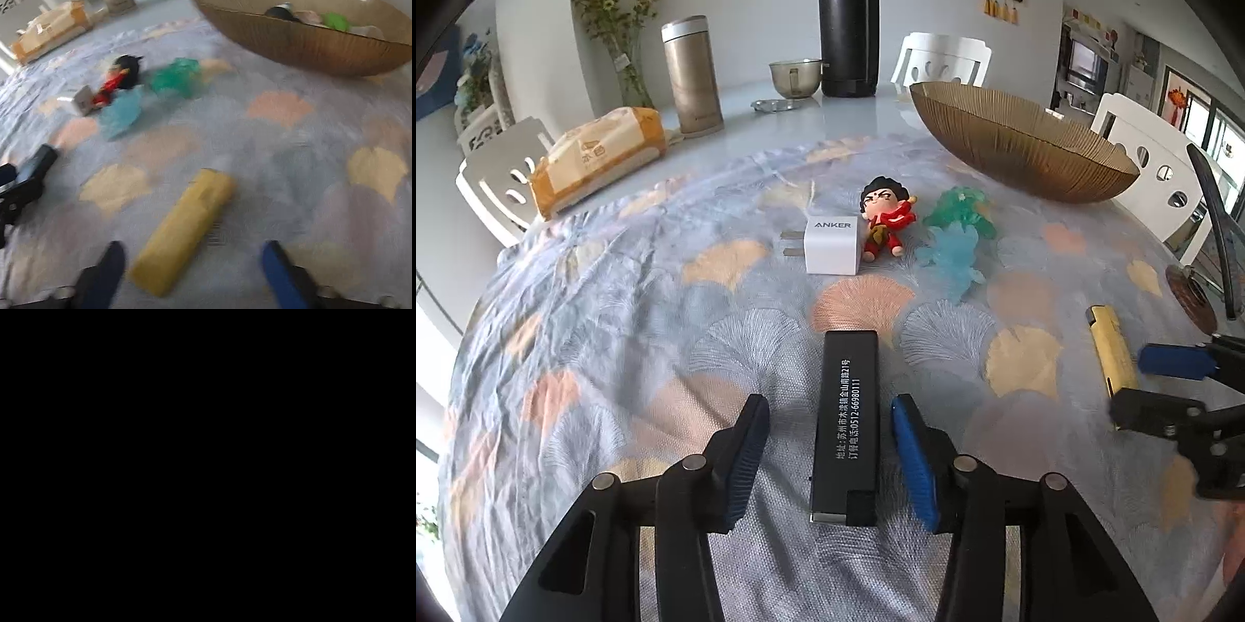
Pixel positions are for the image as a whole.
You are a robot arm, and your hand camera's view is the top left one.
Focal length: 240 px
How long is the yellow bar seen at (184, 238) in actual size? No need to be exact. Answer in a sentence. It's about 8 cm long.
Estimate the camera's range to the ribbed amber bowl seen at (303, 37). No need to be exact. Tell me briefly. Estimated at 12 cm.
